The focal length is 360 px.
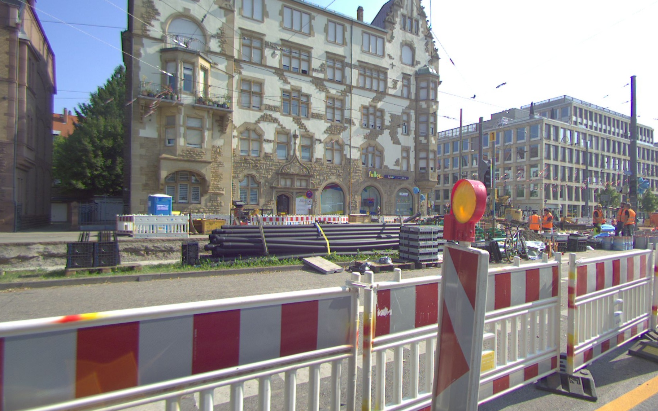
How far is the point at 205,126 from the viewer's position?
83.4 feet

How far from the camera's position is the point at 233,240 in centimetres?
776

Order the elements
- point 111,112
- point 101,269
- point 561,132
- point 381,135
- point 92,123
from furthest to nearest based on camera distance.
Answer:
point 561,132 → point 111,112 → point 92,123 → point 381,135 → point 101,269

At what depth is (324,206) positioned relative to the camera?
32.5m

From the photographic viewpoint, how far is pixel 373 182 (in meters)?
34.5

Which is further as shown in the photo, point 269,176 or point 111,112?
point 111,112

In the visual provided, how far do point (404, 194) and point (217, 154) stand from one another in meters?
19.6

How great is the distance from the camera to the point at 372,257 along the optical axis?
8.50 metres

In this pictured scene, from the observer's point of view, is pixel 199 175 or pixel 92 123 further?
pixel 92 123

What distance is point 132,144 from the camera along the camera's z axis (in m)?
24.0

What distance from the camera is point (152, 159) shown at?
24.5m

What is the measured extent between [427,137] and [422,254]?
30.1m

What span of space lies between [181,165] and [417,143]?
910 inches

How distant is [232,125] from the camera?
2758cm

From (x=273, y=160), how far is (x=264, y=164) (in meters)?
0.88

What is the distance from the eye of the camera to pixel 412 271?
7.60 meters

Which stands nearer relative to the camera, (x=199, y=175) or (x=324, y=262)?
(x=324, y=262)

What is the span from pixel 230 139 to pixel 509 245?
22.3 m

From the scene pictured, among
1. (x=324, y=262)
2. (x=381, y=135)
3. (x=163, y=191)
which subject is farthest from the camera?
(x=381, y=135)

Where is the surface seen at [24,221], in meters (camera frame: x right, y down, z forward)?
(-20.35, 1.00, 24.04)

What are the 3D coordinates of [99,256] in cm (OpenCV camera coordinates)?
(-427, 91, 667)

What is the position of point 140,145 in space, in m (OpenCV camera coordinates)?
(-12.71, -3.88, 24.22)

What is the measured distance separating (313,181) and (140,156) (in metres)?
13.4
